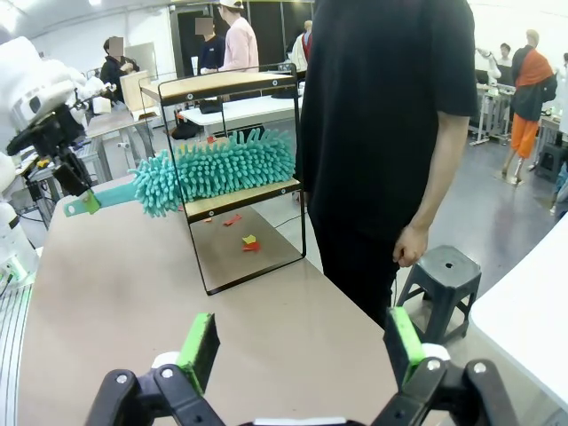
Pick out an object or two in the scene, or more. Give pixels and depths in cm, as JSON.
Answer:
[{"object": "shelf", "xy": [232, 84], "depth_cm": 41.2}, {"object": "person", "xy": [381, 133], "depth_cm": 55.0}]

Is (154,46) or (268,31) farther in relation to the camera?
(268,31)

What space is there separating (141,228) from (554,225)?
2854mm

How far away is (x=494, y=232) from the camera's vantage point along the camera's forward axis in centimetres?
198.7

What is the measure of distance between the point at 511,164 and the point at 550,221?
113.6 cm

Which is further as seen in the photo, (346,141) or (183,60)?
(183,60)

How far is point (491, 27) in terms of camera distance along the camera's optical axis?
3925 mm

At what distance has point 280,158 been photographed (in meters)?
0.562

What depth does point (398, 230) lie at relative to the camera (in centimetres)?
63.5

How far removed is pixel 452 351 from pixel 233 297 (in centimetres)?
116.6

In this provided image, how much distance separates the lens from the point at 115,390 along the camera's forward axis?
0.078m

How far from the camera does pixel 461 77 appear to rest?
431 mm

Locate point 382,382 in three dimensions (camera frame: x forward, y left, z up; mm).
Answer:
(380, -132, -217)

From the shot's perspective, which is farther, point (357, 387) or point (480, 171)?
point (480, 171)

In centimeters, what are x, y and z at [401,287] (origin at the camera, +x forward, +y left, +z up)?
(168.4, -65.6, -37.0)

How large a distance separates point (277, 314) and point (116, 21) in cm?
662.4

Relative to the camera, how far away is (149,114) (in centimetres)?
216.1

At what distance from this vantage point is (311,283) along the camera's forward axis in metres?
0.567
